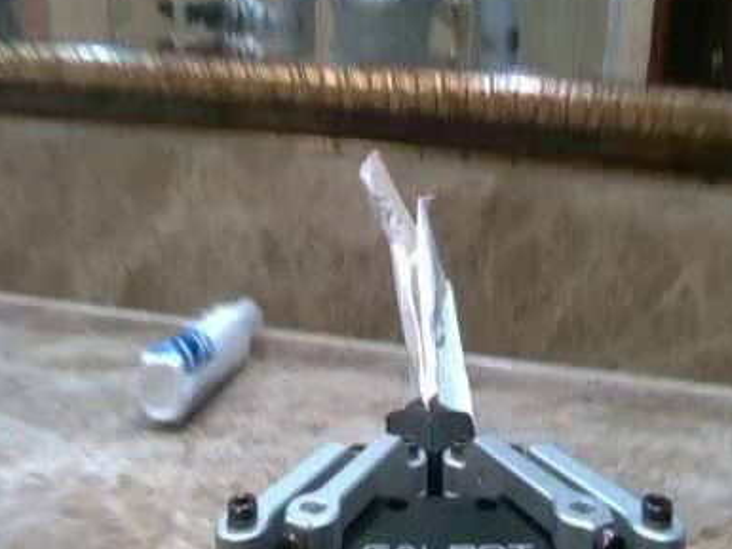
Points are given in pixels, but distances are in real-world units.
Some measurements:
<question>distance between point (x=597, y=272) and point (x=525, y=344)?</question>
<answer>7.4 cm</answer>
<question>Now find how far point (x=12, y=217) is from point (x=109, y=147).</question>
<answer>11.2 cm</answer>
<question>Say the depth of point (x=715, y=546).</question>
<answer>33.3 cm</answer>
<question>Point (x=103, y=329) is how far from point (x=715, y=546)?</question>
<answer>47.2 cm</answer>
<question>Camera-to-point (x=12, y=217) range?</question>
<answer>58.1 cm</answer>
